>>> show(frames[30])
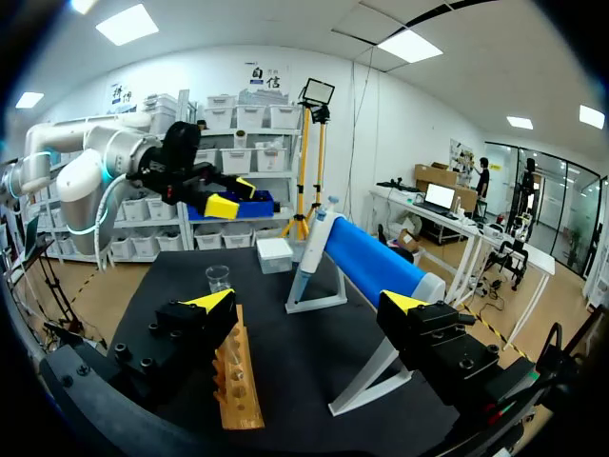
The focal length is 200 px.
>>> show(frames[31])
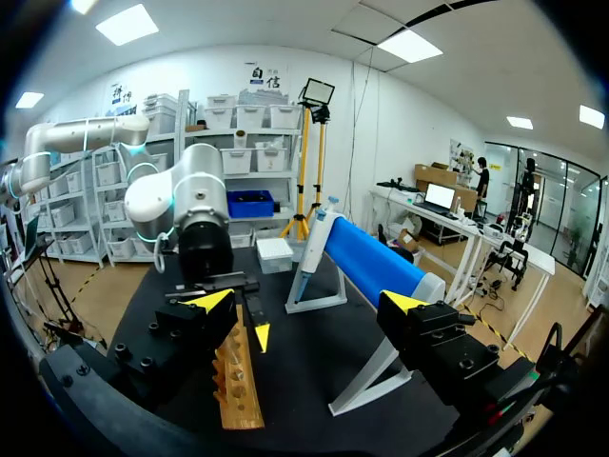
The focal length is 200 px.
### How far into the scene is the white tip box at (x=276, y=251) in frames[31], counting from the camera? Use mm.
645 mm.

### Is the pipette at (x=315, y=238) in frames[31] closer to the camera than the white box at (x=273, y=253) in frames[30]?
Yes.

